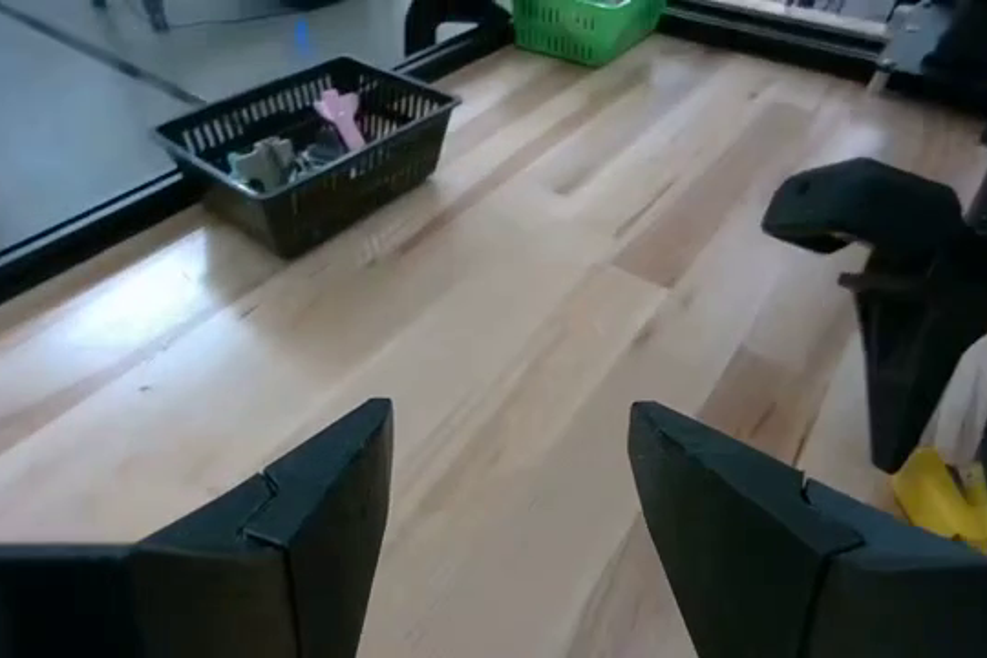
Needed: the hand-frame displacement taking the fingertips to the black basket at column 295, row 216. (in inches)
Answer: left 3.9; up 0.3; forward 8.6
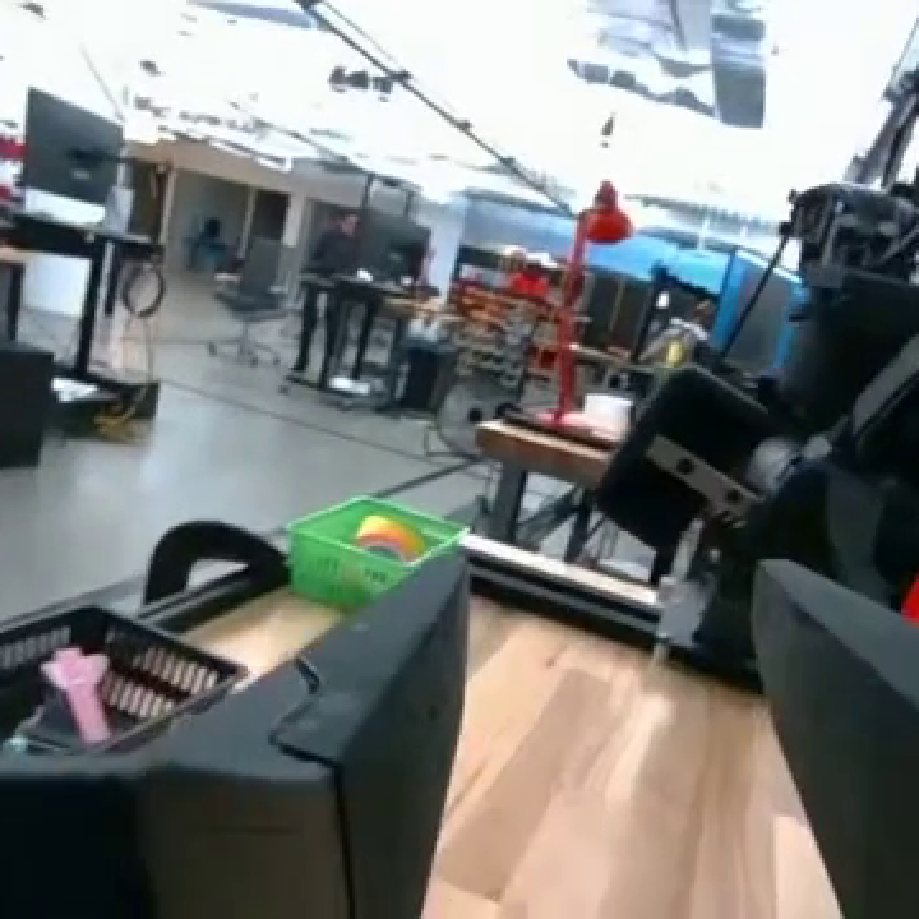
Needed: the hand-frame displacement taking the fingertips to the pink staple remover at column 77, row 667. (in inches)
Answer: left 10.0; down 7.5; forward 10.7
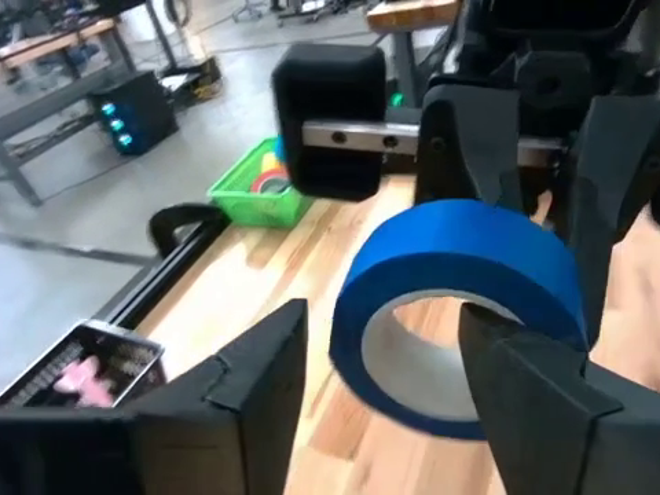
Needed: the hand-frame displacement taking the fingertips to the black basket at column 128, row 355. (in inches)
Answer: left 7.8; down 6.2; forward 9.1
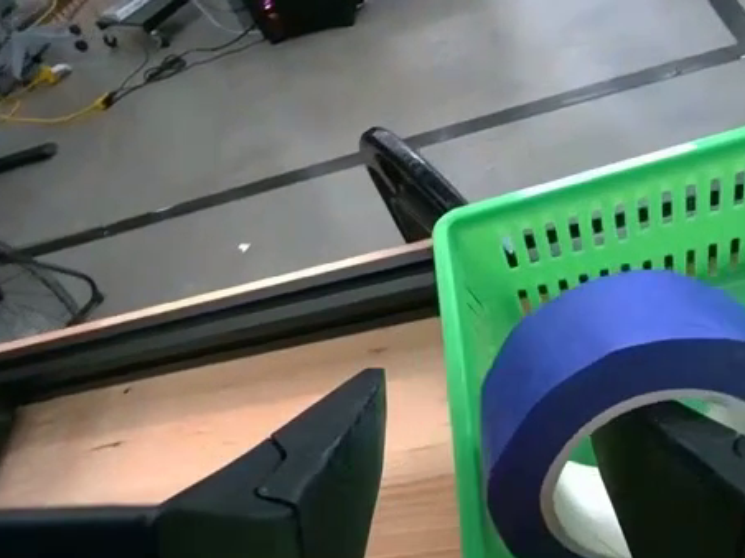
Needed: the hand-frame displacement taking the fingertips to the blue tape roll at column 643, row 338. (in inches)
Answer: right 0.8; up 0.8; back 0.9
